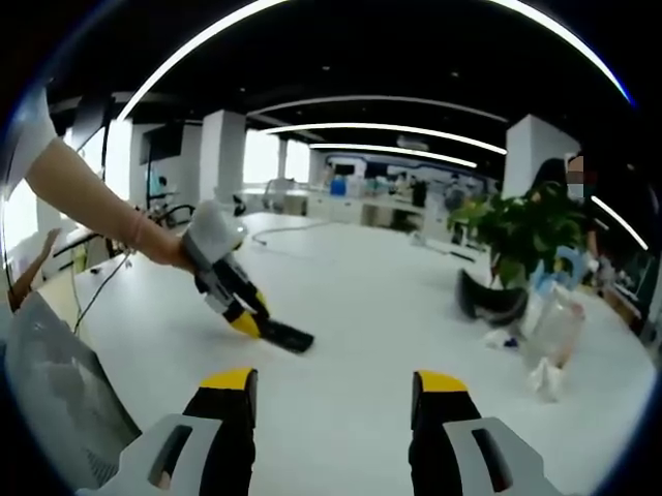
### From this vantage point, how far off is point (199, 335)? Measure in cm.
29.3 centimeters.

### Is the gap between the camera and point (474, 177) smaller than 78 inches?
no

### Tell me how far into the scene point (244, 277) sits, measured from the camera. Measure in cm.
Roughly 33.4 centimeters.

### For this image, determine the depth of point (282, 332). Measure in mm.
About 314 millimeters.

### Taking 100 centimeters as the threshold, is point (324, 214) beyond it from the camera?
yes

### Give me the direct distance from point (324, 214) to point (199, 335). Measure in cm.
It comes to 260.4 centimeters.

